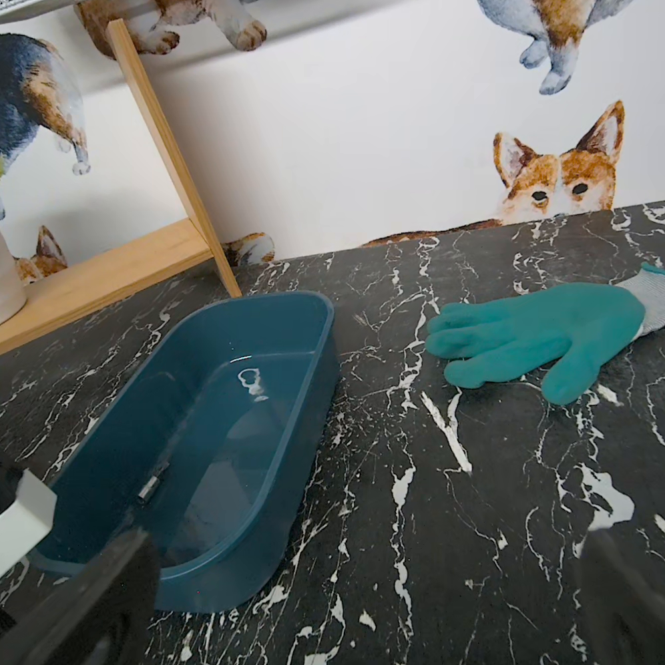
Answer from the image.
In the photo, the glove at (573, 322) is found to the right of the gripper.
For the fingertips to be even with the dark blue storage box at (212, 422), the arm must advance 9.9in.
Moving straight along its axis, the tool tip reaches the level of the glove at (573, 322) after 10.2in.
With respect to the fingers, the dark blue storage box at (212, 422) is located on the left.
